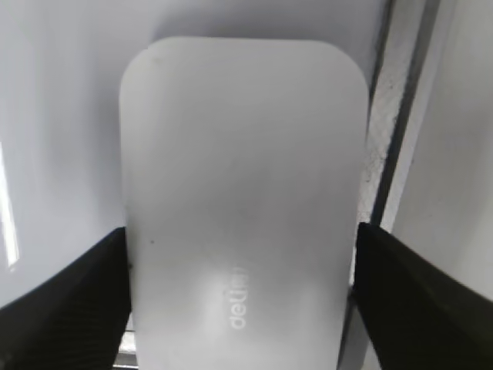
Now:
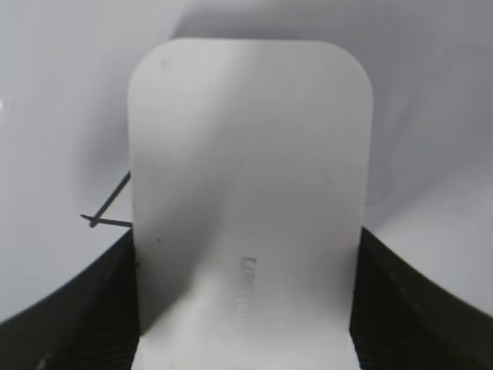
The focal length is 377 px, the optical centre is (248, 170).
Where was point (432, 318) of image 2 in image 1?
on the gripper
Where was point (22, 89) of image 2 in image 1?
out of view
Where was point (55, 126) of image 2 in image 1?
out of view
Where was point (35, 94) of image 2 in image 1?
out of view
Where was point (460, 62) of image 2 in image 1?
out of view
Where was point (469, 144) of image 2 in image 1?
out of view
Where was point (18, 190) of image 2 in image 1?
out of view
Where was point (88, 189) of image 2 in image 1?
out of view
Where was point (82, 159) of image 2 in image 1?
out of view
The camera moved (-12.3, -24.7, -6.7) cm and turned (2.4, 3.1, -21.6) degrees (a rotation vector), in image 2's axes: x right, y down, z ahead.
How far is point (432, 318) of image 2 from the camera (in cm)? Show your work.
Match in image 1: it moves with the camera, so can't triangulate
Estimated depth ≈ 7.1 cm
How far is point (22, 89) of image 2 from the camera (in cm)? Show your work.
Match in image 1: out of view, so can't triangulate
Estimated depth ≈ 14.4 cm
